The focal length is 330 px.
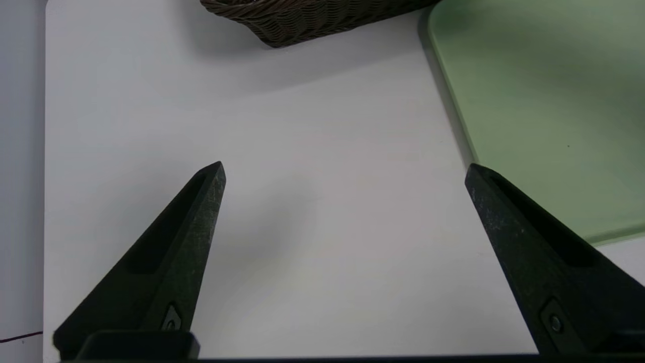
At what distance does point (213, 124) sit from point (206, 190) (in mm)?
258

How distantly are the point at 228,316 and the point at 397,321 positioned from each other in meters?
0.147

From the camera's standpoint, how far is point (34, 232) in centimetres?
33.0

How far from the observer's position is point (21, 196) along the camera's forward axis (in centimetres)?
32.5

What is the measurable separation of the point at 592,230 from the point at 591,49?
182 millimetres

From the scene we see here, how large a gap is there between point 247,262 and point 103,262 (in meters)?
0.144

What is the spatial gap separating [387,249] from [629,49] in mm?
308

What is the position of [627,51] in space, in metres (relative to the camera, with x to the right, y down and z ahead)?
(0.298, -0.129, 0.314)

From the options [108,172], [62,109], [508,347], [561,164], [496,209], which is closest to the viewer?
[496,209]

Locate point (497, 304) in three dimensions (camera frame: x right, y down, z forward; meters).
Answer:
(0.146, 0.100, 0.268)

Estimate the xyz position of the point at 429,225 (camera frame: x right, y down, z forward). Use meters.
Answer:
(0.096, 0.037, 0.291)

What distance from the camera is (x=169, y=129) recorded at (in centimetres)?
34.3

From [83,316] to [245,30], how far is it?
366 millimetres

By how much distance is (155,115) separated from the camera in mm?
348

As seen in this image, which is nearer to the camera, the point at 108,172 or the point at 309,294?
the point at 309,294

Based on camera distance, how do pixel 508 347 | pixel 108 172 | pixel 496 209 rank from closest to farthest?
1. pixel 496 209
2. pixel 508 347
3. pixel 108 172

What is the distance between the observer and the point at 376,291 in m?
0.281

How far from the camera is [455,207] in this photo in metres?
0.293

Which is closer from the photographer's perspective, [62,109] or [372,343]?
[372,343]

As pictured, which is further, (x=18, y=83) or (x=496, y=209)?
(x=18, y=83)

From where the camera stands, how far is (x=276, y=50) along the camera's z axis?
35.5 centimetres

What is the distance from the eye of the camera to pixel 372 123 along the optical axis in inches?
12.65

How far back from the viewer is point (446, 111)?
1.041ft
